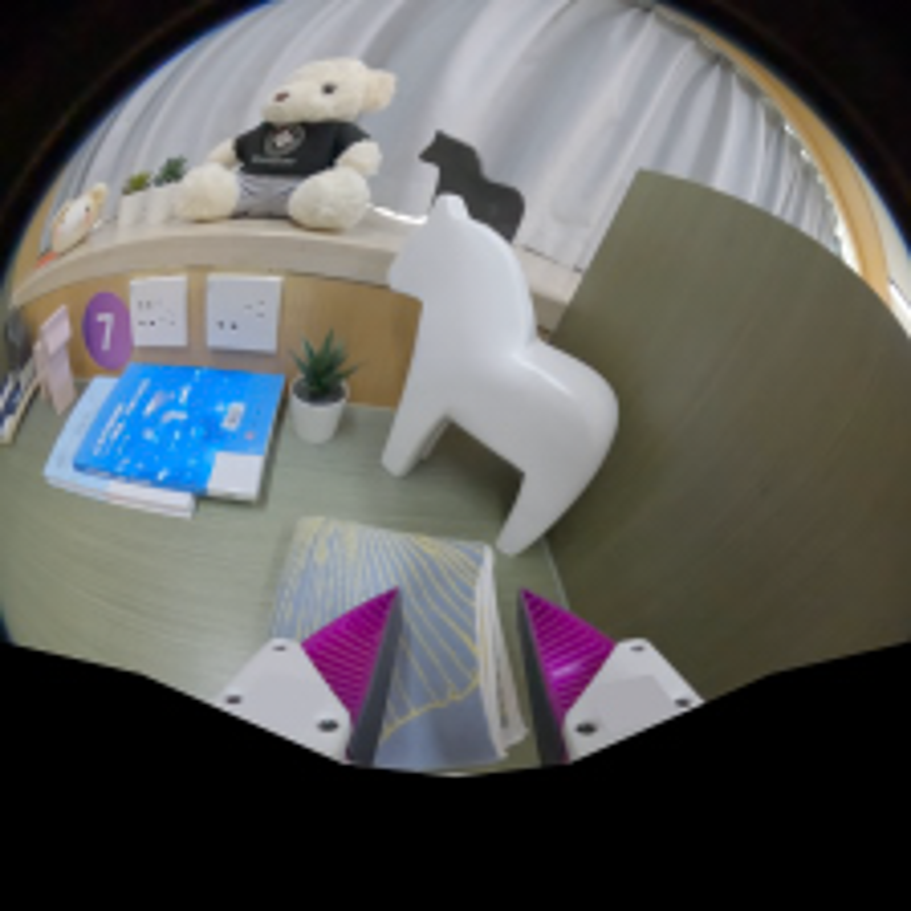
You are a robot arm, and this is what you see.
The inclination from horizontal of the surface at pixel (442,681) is 6 degrees.
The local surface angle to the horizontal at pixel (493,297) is 68 degrees.
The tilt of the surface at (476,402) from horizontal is 89 degrees.
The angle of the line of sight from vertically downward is 49 degrees.
